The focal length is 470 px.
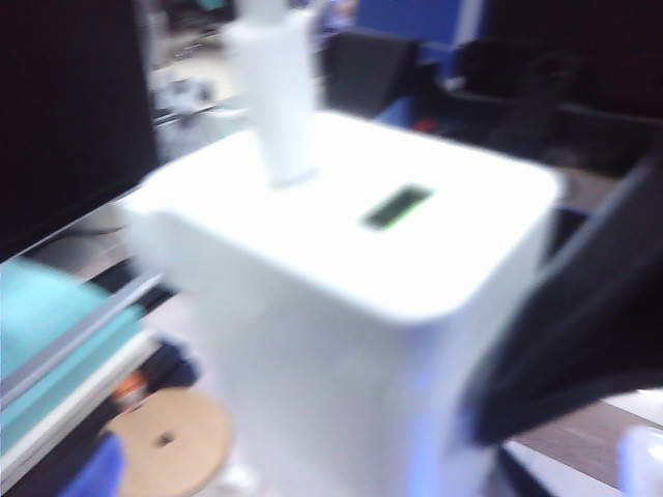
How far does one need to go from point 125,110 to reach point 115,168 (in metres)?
0.054

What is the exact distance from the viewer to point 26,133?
0.352 meters

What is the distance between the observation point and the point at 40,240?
0.393 meters

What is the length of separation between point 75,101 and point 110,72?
4.2 cm

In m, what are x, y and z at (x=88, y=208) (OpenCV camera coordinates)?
(-0.227, -0.037, 0.426)

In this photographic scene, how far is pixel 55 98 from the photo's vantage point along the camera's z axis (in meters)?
0.364

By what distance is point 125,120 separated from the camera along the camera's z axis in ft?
1.417

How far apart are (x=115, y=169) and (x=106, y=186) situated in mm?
19

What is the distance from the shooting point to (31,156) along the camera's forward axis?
361 millimetres

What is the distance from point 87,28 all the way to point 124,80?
0.054 m

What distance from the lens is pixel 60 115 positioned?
0.372 m

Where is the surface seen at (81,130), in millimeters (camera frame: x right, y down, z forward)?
(-216, -99, 394)

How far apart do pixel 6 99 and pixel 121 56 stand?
0.108m

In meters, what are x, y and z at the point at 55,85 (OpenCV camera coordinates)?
(-0.218, -0.126, 0.361)

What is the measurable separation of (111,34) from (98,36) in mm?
12

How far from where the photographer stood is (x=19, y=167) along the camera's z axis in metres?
0.355

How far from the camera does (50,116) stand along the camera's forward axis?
0.365 m

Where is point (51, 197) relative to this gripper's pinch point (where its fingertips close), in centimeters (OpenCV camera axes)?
(-22.8, -8.1, 29.3)

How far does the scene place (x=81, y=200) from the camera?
0.416 meters
